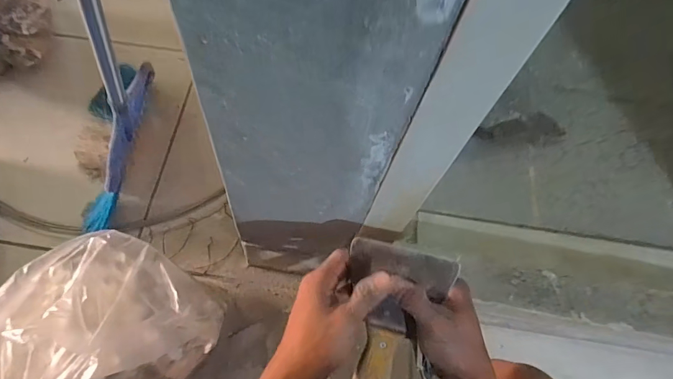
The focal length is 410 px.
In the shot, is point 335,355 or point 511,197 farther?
point 511,197

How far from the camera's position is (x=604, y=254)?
641 millimetres

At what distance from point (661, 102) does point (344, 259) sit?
80.1cm

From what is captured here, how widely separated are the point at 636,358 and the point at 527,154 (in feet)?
1.067

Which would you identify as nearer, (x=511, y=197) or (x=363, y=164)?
(x=363, y=164)

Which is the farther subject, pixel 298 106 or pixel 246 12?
pixel 298 106

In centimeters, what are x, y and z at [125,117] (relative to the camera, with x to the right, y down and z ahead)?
(-27.0, -9.2, 50.1)

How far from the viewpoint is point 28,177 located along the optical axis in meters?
0.611

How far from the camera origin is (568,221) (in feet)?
2.242

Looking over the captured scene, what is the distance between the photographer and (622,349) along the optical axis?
0.564m

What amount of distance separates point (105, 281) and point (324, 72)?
36.0 cm

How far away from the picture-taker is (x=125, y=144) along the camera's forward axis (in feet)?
1.701

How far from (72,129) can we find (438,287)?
25.04 inches

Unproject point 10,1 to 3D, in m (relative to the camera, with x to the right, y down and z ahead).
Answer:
(-0.474, -0.273, 0.562)

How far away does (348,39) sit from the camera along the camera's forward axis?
0.673 ft

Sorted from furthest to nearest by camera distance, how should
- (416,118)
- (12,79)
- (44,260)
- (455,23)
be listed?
(12,79), (44,260), (416,118), (455,23)

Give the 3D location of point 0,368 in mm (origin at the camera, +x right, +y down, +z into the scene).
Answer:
(-302, 161, 331)

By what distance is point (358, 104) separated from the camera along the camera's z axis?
0.805 feet

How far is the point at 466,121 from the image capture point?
25.0cm

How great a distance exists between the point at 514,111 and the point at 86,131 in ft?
2.195

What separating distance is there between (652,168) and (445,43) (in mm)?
720

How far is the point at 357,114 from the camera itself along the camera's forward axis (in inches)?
9.97

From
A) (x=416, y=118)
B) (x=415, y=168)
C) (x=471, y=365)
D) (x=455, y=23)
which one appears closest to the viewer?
(x=455, y=23)
